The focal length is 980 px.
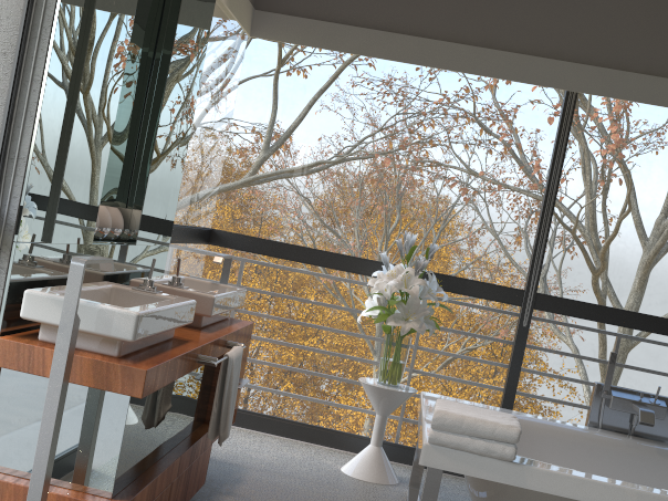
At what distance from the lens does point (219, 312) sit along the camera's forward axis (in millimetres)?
3969

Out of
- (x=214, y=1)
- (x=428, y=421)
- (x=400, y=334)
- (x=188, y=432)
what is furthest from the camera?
(x=400, y=334)

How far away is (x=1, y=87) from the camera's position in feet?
17.8

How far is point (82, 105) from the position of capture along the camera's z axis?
3067 mm

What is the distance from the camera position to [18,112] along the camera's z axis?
2.79 m

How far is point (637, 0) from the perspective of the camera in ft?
17.5

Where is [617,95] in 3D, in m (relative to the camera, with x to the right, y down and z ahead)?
(1.51, -0.82, 5.34)

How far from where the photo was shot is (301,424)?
552 centimetres

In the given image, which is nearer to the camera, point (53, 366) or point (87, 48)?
point (53, 366)

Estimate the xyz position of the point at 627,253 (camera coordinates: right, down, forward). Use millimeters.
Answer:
(2050, 25, 6995)

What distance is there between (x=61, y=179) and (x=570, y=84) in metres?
3.22

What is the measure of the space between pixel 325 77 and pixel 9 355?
5353 mm

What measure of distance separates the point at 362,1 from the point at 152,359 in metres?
3.15

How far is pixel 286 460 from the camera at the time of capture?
5.00 meters

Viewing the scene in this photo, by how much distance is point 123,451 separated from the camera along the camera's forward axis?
9.26ft

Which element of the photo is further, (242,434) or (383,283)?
(242,434)

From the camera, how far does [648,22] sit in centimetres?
534

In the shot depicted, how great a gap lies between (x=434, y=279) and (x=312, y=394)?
51880 millimetres

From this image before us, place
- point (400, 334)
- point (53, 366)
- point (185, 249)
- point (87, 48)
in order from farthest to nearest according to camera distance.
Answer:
1. point (185, 249)
2. point (400, 334)
3. point (87, 48)
4. point (53, 366)

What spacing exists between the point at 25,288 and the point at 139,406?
501mm

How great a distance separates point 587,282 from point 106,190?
4.07 meters

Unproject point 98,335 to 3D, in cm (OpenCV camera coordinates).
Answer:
(-68, 25, 281)
